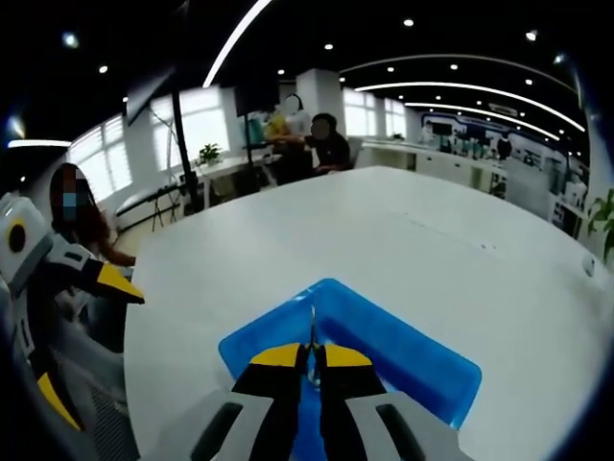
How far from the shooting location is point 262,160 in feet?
6.434

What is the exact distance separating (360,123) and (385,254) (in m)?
5.413

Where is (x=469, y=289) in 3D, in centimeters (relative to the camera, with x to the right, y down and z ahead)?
(22.7, 6.0, 21.8)

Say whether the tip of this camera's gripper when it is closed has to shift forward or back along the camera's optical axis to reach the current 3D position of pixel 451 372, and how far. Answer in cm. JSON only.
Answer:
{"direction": "back", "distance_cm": 2.2}

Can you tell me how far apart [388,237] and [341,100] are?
14.470 ft

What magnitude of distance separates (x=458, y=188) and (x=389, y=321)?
807 millimetres

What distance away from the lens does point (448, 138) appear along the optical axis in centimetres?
372.0

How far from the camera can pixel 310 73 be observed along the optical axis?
2958 mm

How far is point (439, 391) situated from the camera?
0.111 m

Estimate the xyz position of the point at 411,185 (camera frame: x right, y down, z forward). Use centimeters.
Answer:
(38.0, -23.0, 67.2)

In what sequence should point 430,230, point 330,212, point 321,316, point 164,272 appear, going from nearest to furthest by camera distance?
point 321,316 → point 164,272 → point 430,230 → point 330,212

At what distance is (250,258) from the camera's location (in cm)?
33.3

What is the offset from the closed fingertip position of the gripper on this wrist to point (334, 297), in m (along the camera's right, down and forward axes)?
(0.019, -0.014, 0.063)

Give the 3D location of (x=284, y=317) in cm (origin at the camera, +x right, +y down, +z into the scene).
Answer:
(-2.2, 6.2, 17.0)

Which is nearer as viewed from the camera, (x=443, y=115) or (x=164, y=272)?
(x=164, y=272)

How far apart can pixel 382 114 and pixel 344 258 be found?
19.996ft

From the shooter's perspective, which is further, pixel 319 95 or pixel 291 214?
pixel 319 95

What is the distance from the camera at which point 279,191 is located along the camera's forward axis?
0.689 m

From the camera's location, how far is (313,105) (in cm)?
332.2

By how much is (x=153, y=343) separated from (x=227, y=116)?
440.0cm

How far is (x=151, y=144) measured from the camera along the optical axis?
2575 millimetres

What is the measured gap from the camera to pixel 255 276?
293 mm

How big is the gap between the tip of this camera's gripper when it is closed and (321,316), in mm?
76

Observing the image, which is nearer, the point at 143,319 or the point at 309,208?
the point at 143,319

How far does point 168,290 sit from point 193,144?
4.052 meters

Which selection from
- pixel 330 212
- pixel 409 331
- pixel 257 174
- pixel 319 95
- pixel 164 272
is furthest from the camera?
pixel 319 95

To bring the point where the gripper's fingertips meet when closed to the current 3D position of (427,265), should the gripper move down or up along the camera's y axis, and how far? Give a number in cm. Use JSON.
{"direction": "up", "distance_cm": 3.3}
